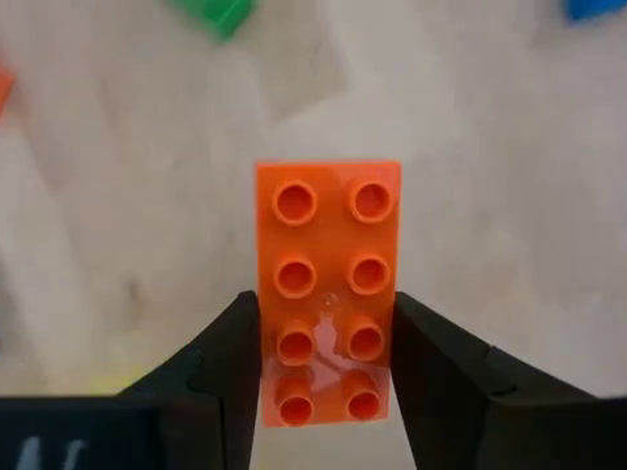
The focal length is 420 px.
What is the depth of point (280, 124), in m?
0.24
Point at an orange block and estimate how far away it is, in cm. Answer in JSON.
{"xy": [328, 203], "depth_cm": 8.9}
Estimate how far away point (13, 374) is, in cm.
25.1
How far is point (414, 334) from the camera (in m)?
0.08
